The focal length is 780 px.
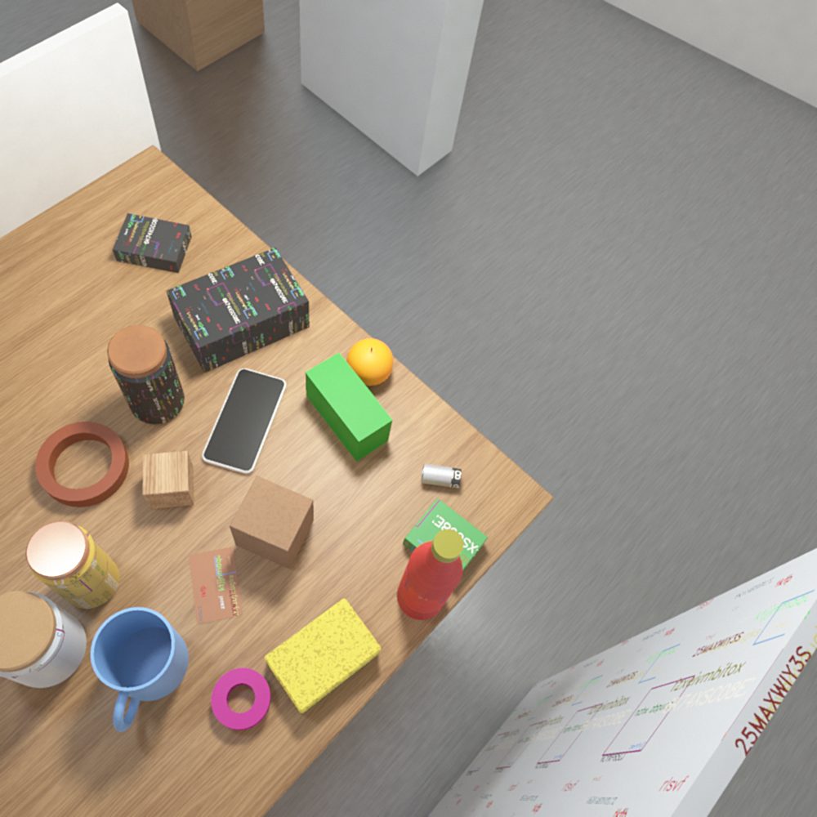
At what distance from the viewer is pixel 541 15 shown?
2704 mm

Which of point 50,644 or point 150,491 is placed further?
point 150,491

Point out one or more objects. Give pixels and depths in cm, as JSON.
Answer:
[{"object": "mug", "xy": [138, 659], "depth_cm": 90.7}, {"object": "bottle", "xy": [431, 575], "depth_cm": 81.9}]

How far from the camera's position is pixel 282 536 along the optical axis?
910 millimetres

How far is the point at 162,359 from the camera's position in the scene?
3.054ft

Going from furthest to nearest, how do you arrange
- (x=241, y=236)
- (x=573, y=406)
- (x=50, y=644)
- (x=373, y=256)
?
(x=373, y=256), (x=573, y=406), (x=241, y=236), (x=50, y=644)

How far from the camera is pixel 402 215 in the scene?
2258mm

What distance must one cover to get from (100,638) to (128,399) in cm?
29.7

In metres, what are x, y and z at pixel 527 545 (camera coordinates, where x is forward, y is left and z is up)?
(1.864, -0.283, -0.325)

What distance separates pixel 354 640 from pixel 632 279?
5.384ft

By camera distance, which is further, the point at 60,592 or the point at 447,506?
the point at 447,506

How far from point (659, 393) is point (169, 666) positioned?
1596 mm

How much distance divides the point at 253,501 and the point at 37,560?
0.236m

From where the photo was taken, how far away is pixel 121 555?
0.961 m

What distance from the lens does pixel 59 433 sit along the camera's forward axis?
99.5 cm

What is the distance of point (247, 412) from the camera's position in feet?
3.454

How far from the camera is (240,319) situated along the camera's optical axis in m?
1.045

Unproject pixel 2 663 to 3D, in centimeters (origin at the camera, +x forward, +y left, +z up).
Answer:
(78.1, 40.4, -25.4)
